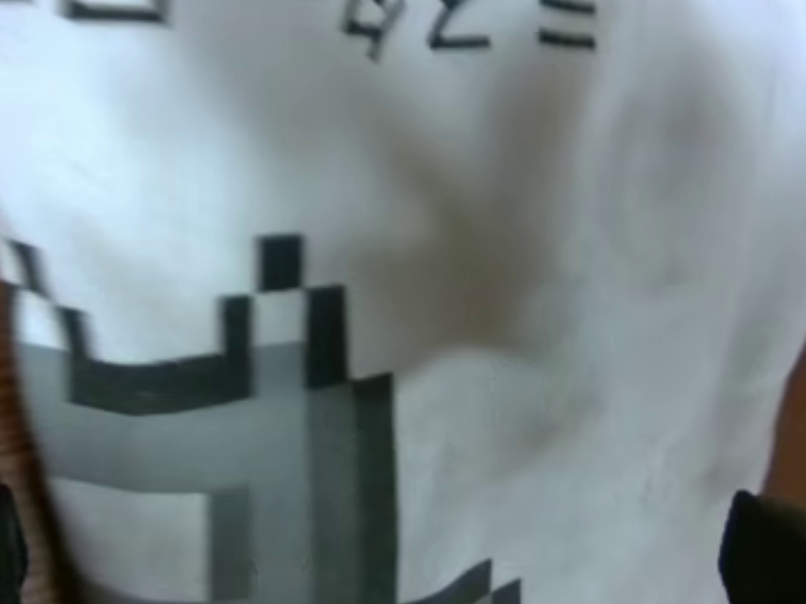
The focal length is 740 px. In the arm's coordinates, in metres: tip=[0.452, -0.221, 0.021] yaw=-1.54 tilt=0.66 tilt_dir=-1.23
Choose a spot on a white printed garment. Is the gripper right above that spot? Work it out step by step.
White printed garment: at (410, 111)
Going straight down, the gripper lands at: (272, 432)
Offset right in the picture: about 0.013 m
Offset up in the picture: about 0.052 m
Picture right, in the arm's axes = (cos(yaw), sin(yaw)) = (cos(-1.54), sin(-1.54)) = (0.031, -1.000)
Picture up, in the arm's axes = (-sin(yaw), cos(yaw)) = (1.000, 0.031)
Move = offset right * picture right + offset up * picture up = 0.013 * (0.031, -1.000) + 0.052 * (1.000, 0.031) = (0.052, -0.011) m
New position = tip + move = (0.452, -0.221) + (0.052, -0.011) = (0.504, -0.232) m
Length of the move = sqrt(0.052^2 + (-0.011)^2) = 0.053 m
Lined up (within 0.02 m)? 0.053 >= 0.02, so no
